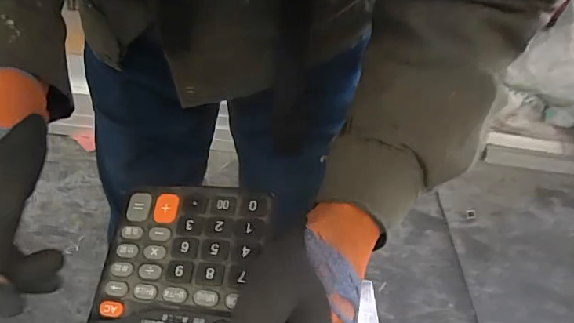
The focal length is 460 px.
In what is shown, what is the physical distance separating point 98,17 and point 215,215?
0.322m

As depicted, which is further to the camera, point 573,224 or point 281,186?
point 573,224

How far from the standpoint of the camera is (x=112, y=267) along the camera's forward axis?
29.9cm

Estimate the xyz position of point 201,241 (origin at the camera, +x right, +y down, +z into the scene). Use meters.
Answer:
(-0.058, 0.055, 0.304)

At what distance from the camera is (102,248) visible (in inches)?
49.39

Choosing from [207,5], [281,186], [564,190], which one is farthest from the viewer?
[564,190]

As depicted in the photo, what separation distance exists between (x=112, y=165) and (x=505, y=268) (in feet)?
3.746

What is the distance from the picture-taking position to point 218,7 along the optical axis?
1.513ft

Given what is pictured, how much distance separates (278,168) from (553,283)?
100.7 centimetres

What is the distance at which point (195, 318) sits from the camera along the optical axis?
27.6cm

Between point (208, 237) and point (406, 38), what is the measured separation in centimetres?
20.0

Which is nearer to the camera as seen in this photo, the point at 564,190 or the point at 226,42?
the point at 226,42

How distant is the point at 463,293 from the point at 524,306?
14.6 cm

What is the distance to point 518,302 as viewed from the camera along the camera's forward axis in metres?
1.232

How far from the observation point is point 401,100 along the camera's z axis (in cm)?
32.3

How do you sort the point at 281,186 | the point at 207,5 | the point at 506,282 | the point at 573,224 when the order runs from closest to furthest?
the point at 207,5, the point at 281,186, the point at 506,282, the point at 573,224

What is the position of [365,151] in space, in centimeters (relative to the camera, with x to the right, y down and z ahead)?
(5.1, -0.6, 32.1)

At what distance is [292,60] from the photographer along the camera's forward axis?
1.578ft

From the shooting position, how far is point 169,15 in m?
0.454

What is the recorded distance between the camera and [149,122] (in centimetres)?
55.0

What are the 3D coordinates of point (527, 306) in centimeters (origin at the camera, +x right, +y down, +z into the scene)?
(59.6, 36.8, 121.9)

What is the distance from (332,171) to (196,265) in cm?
11.8
